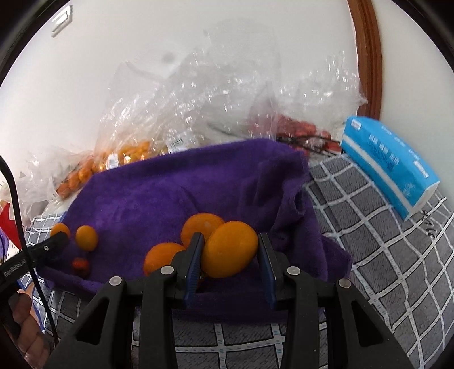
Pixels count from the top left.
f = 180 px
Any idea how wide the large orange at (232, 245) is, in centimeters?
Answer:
2.9 cm
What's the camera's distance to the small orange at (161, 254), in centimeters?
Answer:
The small orange at (161, 254) sits about 11.5 cm away.
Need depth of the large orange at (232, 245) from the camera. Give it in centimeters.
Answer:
9.9 cm or so.
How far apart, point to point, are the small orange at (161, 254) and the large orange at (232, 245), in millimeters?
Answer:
Roughly 56 mm.
